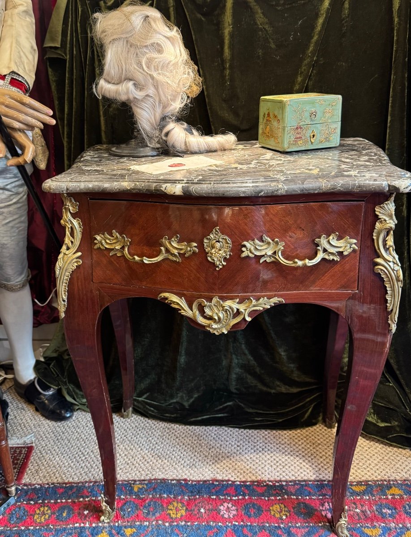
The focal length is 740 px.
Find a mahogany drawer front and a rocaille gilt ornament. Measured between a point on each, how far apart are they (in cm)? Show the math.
Mahogany drawer front: pixel (237, 231), depth: about 138.6 cm
Rocaille gilt ornament: pixel (388, 258), depth: about 139.8 cm
Difference across the image: about 29.1 cm
Depth difference = 139.8 - 138.6 = 1.2 cm
Total distance = sqrt(difference across the image^2 + depth difference^2) = sqrt(29.1^2 + 1.2^2) = 29.1 cm
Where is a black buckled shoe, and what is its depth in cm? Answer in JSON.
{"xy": [45, 399], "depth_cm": 201.9}
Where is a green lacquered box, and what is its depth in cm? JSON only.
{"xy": [299, 121], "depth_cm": 156.3}
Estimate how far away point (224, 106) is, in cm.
185.1
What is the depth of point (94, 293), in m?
1.503
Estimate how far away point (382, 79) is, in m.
1.786
